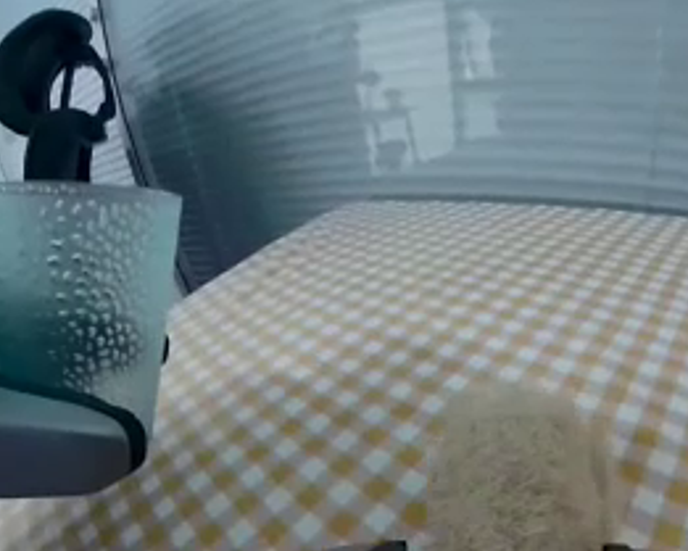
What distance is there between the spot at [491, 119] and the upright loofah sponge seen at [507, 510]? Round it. roughly 46 cm
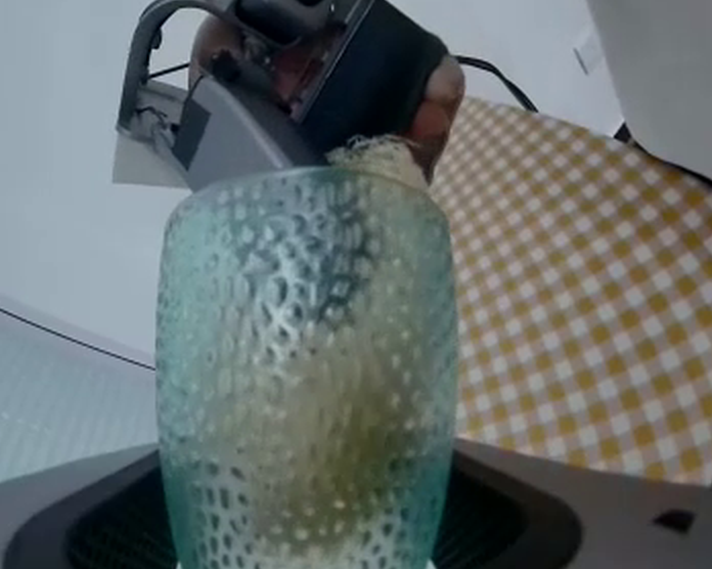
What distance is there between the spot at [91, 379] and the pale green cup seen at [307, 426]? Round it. roughly 52 cm
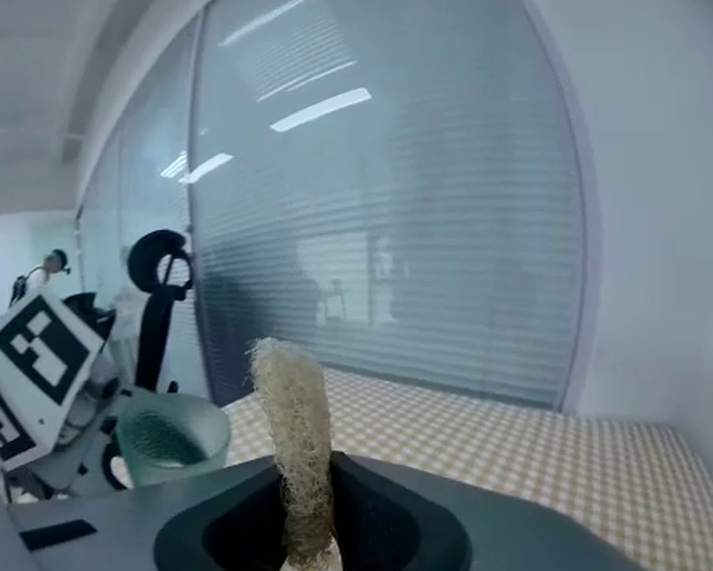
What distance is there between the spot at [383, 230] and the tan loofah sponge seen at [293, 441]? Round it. roughly 46 cm
